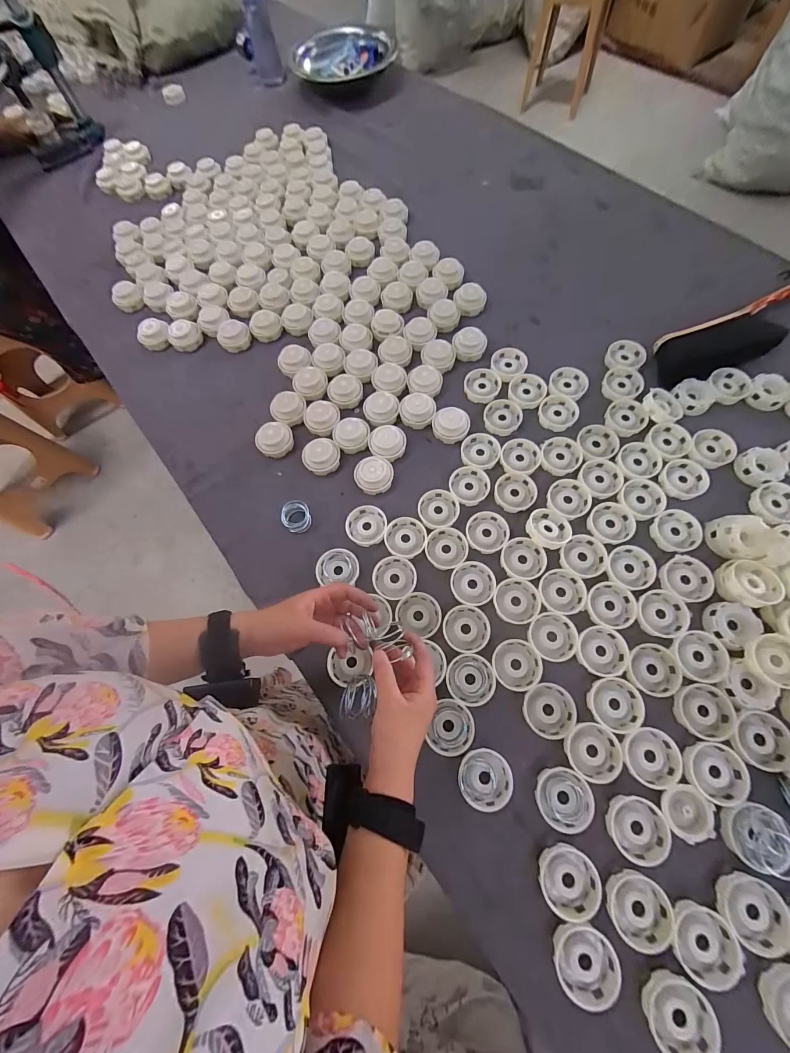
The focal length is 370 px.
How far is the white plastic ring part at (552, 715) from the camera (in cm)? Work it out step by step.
Endpoints: (550, 683), (550, 740)
True size ≈ 7.2 cm
Apparent size = 740 − 683 = 57 px
Distance from the camera = focal length × true size / apparent size = 370 × 7.2 / 57 = 46.7 cm
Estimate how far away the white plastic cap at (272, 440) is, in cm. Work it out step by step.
Endpoints: (254, 440), (294, 440)
True size ≈ 6.9 cm
Apparent size = 294 − 254 = 40 px
Distance from the camera = focal length × true size / apparent size = 370 × 6.9 / 40 = 63.8 cm
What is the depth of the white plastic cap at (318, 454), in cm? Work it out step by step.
Endpoints: (301, 457), (340, 457)
True size ≈ 6.6 cm
Apparent size = 340 − 301 = 39 px
Distance from the camera = focal length × true size / apparent size = 370 × 6.6 / 39 = 62.6 cm
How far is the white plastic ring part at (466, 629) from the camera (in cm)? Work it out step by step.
Endpoints: (466, 605), (466, 654)
True size ≈ 6.7 cm
Apparent size = 654 − 605 = 49 px
Distance from the camera = focal length × true size / apparent size = 370 × 6.7 / 49 = 50.6 cm
